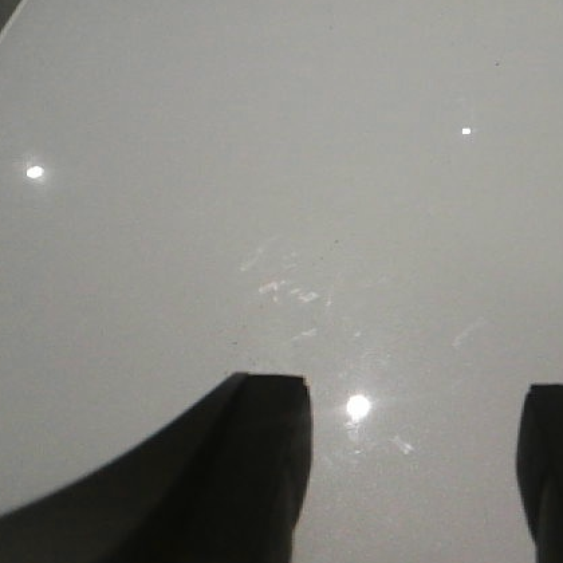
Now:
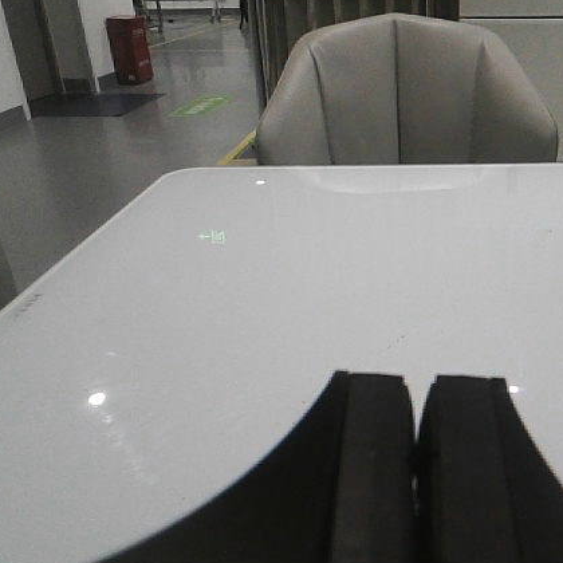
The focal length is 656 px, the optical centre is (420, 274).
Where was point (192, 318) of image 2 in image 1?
[99, 225]
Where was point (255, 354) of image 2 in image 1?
[177, 276]
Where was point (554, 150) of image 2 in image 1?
out of view
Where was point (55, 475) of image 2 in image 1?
out of view
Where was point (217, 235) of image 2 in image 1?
[111, 89]
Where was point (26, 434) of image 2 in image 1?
out of view
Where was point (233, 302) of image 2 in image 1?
[144, 198]
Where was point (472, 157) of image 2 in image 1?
out of view
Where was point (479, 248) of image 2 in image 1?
[419, 97]
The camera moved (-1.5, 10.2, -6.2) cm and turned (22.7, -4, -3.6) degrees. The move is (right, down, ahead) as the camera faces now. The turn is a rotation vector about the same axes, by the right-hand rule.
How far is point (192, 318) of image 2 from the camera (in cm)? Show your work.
Same point in image 1: (99, 225)
Lens distortion: small
Without the rotation = (99, 225) rotated by (-22.7, 4, 3.6) degrees = (137, 470)
Shift in y = 470 - 318 = 152 px
Pixels from centre = 470 - 274 = 196 px
Depth = (focal length * move down - pixels from centre * move ahead) / shift = (656 * 10.2 - 196 * (-6.2)) / 152 = (6691.2 - (-1215.2)) / 152 = 7906.4 / 152 = 52.0 cm
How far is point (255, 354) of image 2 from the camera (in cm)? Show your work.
Same point in image 1: (177, 276)
Lens distortion: small
Without the rotation = (177, 276) rotated by (-22.7, 4, 3.6) degrees = (203, 532)
Shift in y = 532 - 354 = 178 px
Pixels from centre = 532 - 274 = 258 px
Depth = (focal length * move down - pixels from centre * move ahead) / shift = (656 * 10.2 - 258 * (-6.2)) / 178 = (6691.2 - (-1599.6)) / 178 = 8290.8 / 178 = 46.6 cm
